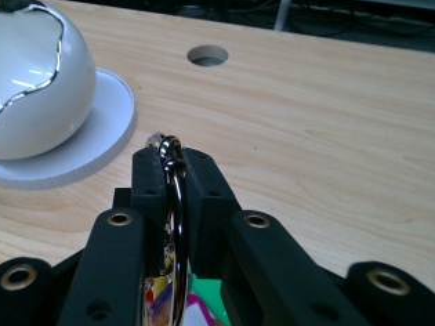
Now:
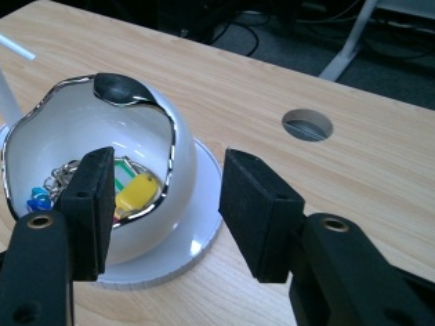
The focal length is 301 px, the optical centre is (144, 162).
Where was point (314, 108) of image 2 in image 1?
[213, 43]
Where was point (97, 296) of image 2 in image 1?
[25, 197]
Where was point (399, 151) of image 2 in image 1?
[278, 64]
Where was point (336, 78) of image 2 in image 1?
hidden
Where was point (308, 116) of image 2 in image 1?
[211, 52]
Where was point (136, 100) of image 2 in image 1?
[31, 7]
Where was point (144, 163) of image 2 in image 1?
hidden
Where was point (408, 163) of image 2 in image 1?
[284, 72]
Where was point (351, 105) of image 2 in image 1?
[243, 38]
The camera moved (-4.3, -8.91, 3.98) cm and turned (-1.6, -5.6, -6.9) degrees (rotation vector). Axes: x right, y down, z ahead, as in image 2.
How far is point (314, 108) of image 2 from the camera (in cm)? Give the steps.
Match in image 1: (213, 43)
Lens distortion: small
Without the rotation = (213, 43) rotated by (1.6, 5.6, 6.9) degrees = (261, 41)
Parallax in y = 41 − 108 = -67 px
Pixels from centre = 41 − 162 = -121 px
Depth = (focal length × move down − pixels from centre × move ahead) ÷ parallax = (301 × (-8.91) − (-121) × 3.98) ÷ (-67) = (-2681.91 − (-481.58)) ÷ (-67) = -2200.33 ÷ (-67) = 32.8 cm
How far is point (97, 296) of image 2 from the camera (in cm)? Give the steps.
Match in image 1: (25, 197)
Lens distortion: small
Without the rotation = (25, 197) rotated by (1.6, 5.6, 6.9) degrees = (55, 175)
Parallax in y = 175 − 296 = -121 px
Pixels from centre = 175 − 162 = 13 px
Depth = (focal length × move down − pixels from centre × move ahead) ÷ parallax = (301 × (-8.91) − 13 × 3.98) ÷ (-121) = (-2681.91 − 51.74) ÷ (-121) = -2733.65 ÷ (-121) = 22.6 cm
